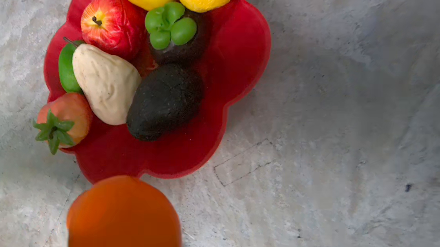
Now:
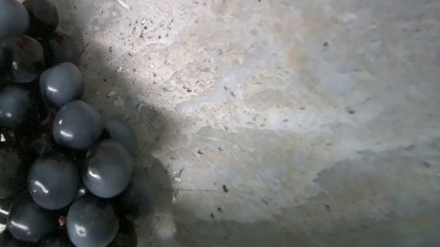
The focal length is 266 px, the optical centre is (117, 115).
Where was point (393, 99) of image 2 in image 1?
out of view
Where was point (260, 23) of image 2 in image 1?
out of view
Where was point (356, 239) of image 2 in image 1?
out of view
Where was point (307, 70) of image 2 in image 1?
out of view
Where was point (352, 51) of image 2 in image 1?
out of view
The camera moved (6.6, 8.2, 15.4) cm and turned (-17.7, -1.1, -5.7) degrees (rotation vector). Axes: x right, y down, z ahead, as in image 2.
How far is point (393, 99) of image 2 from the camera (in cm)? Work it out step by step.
In image 1: out of view, so can't triangulate
Depth ≈ 7.2 cm
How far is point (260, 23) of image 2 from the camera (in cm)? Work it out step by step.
In image 1: out of view, so can't triangulate
Depth ≈ 9.0 cm
